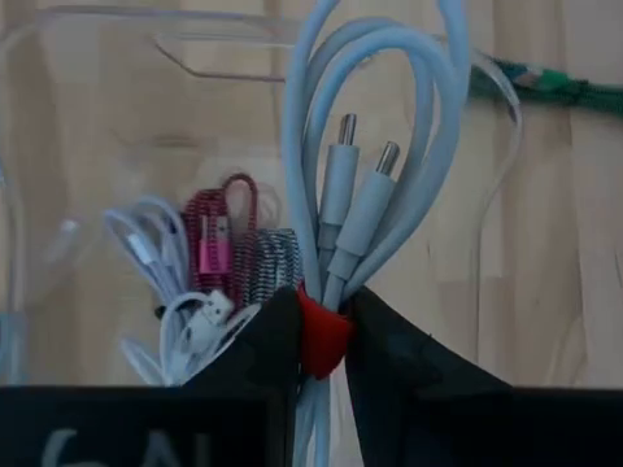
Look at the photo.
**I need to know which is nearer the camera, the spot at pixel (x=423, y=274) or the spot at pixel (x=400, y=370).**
The spot at pixel (x=400, y=370)

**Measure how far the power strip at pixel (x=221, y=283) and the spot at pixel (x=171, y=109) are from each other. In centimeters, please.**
Not in this picture

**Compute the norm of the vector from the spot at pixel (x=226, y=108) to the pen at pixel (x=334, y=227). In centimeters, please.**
Not in the image

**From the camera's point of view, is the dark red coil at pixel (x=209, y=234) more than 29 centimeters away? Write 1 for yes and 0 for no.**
0

